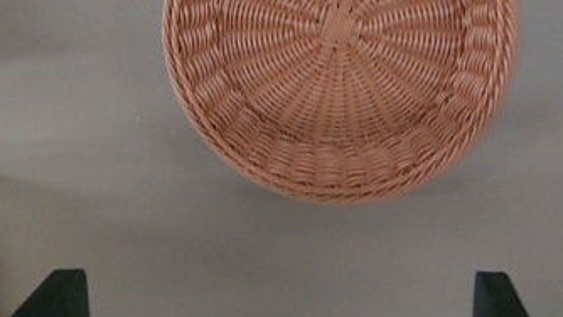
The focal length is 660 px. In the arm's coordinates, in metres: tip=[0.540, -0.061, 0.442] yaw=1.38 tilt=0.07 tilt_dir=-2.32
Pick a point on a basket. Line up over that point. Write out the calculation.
Basket: pixel (339, 24)
Where the gripper would land: (348, 68)
Error right in the image ≈ -0.008 m
Error up in the image ≈ 0.039 m
Image right, in the arm's axes = (cos(yaw), sin(yaw)) = (cos(1.38), sin(1.38)) = (0.190, 0.982)
Image up, in the arm's axes = (-sin(yaw), cos(yaw)) = (-0.982, 0.190)
Move = error right × image right + error up × image up = -0.008 × (0.190, 0.982) + 0.039 × (-0.982, 0.190) = (-0.040, 0.000) m
New position = tip + move = (0.540, -0.061) + (-0.040, 0.000) = (0.500, -0.061) m
Distance to move = √((-0.040)² + 0.000²) = 0.040 m
Lined up before moving (within 0.02 m)? 0.040 ≥ 0.02, so no
